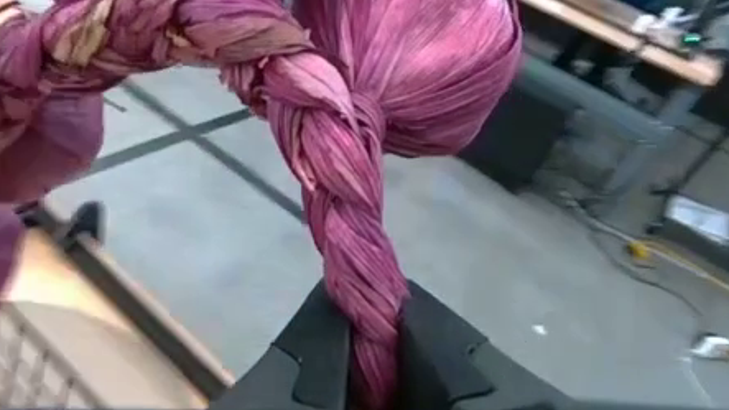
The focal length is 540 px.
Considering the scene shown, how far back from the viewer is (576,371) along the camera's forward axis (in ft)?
6.906

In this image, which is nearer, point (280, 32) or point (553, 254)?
point (280, 32)

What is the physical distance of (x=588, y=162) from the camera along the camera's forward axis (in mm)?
3553

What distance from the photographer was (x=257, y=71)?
0.095 metres

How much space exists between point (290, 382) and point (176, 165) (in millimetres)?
2213

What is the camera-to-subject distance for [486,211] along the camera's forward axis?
2.822m

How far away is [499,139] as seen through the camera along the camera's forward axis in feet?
10.167

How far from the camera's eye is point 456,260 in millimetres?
2387

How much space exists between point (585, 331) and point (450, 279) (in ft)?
1.959

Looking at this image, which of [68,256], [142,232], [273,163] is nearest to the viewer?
[68,256]

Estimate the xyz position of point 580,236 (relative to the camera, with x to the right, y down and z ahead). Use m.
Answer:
(1.118, 0.167, 2.949)

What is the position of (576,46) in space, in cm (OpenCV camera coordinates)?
(117.0, -87.7, 315.3)

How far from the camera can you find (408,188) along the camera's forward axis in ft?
9.008

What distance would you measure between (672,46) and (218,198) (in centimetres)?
238.5

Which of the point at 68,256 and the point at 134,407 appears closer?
the point at 134,407

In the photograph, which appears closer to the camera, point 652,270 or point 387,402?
point 387,402

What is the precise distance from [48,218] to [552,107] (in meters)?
2.761

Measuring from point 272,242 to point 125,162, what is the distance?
0.685m

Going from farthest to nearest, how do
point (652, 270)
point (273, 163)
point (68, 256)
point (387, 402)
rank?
point (652, 270), point (273, 163), point (68, 256), point (387, 402)

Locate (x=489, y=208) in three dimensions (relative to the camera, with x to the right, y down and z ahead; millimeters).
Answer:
(635, 19, 2861)

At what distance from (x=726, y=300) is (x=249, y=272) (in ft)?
8.255

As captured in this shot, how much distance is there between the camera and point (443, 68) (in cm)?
10.9

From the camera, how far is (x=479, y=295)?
2253 mm
